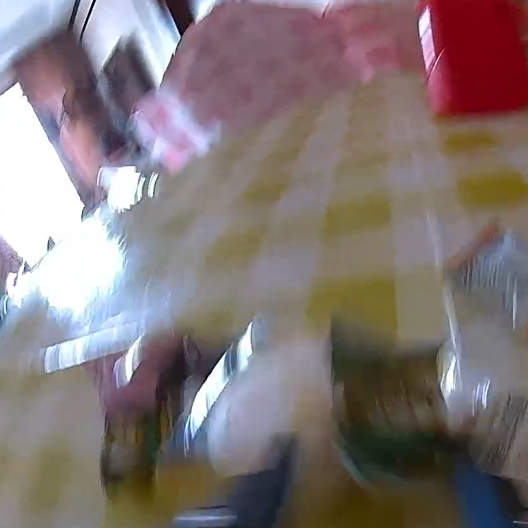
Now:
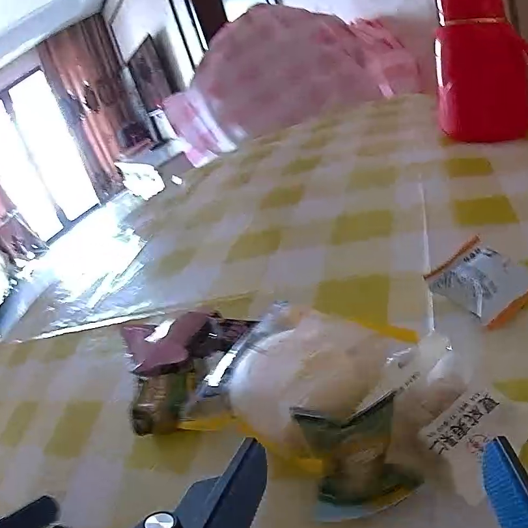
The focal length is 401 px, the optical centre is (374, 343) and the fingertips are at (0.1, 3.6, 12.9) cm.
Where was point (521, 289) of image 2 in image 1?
out of view
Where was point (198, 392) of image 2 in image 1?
[176, 426]
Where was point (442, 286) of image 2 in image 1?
[465, 283]
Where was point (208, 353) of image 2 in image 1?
[183, 380]
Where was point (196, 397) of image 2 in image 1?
[174, 432]
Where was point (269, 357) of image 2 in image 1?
[259, 379]
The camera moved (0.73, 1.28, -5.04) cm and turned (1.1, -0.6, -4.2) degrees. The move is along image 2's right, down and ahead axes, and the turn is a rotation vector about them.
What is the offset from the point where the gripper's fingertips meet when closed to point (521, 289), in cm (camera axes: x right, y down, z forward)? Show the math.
Match in image 1: out of view, so can't triangulate
Estimated depth: about 24.6 cm
Right of the camera: about 9.5 cm
Down from the camera: about -3.5 cm
Offset = (right, down, depth) - fingertips = (9.5, -3.5, 24.6) - (0.1, 3.6, 12.9) = (9.4, -7.1, 11.7) cm
Between the fingers? no
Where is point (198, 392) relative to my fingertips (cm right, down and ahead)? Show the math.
Match in image 1: (176, 426)
Lens distortion: too large to triangulate
Estimated depth: about 21.3 cm
Right of the camera: about -10.1 cm
Down from the camera: about 2.8 cm
Offset = (right, down, depth) - fingertips = (-10.1, 2.8, 21.3) - (0.1, 3.6, 12.9) = (-10.2, -0.8, 8.4) cm
Between the fingers? no
